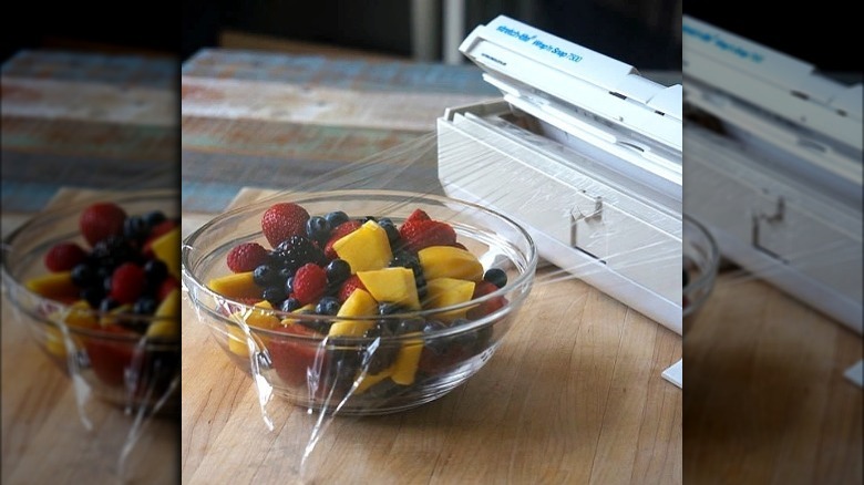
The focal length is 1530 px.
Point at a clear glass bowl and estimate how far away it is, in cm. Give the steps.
Position in the image: (357, 357)
Edges: (197, 317), (523, 300)
Size in pixels = √((523 - 197)² + (317 - 300)²) = 326 px
Physical size ≈ 21.6 cm
Distance = focal length · physical size / size in pixels = 1530 · 21.6 / 326 = 101.4 cm
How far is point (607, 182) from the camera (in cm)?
103.2
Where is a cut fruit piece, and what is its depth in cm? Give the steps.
Position in the image: (392, 286)
Edges: (357, 274), (419, 298)
Size in pixels = √((419 - 357)² + (298 - 274)²) = 66 px
Physical size ≈ 4.3 cm
Distance = focal length · physical size / size in pixels = 1530 · 4.3 / 66 = 99.7 cm
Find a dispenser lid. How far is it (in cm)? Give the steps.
Position in the image: (574, 80)
Edges: (465, 38), (680, 122)
Size in pixels = √((680 - 465)² + (122 - 38)²) = 231 px
Physical size ≈ 15.7 cm
Distance = focal length · physical size / size in pixels = 1530 · 15.7 / 231 = 104.0 cm
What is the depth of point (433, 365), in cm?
100.6
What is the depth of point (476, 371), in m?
1.046
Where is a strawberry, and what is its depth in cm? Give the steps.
Position in the image: (292, 353)
Edges: (292, 385), (294, 323)
Size in pixels = √((294 - 292)² + (385 - 323)²) = 62 px
Physical size ≈ 4.0 cm
Distance = focal length · physical size / size in pixels = 1530 · 4.0 / 62 = 98.7 cm
